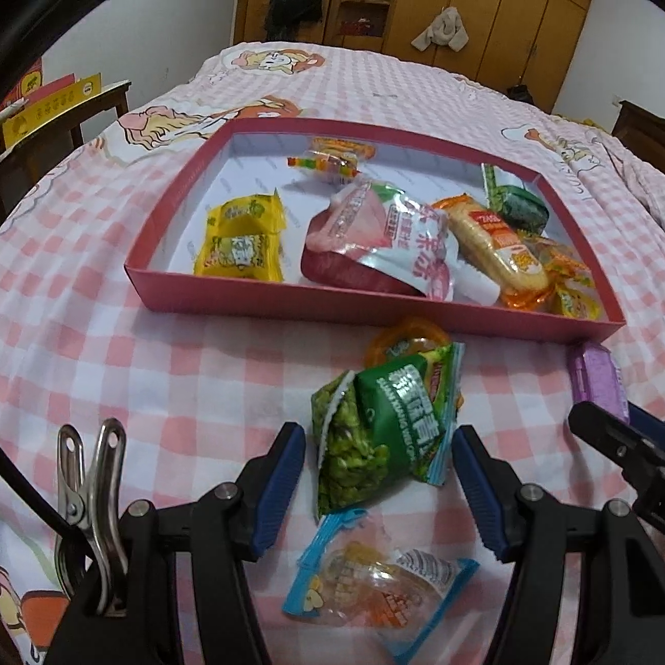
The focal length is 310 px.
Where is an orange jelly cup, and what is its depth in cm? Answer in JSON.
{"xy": [407, 340], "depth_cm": 13.3}
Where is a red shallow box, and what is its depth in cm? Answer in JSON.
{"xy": [297, 307], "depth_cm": 12.8}
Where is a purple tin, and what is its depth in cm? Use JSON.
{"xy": [596, 381], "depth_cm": 14.5}
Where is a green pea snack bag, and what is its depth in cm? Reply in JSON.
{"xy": [384, 435], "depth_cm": 9.9}
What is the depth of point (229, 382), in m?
0.12
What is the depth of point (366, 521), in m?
0.10
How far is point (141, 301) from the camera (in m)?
0.13
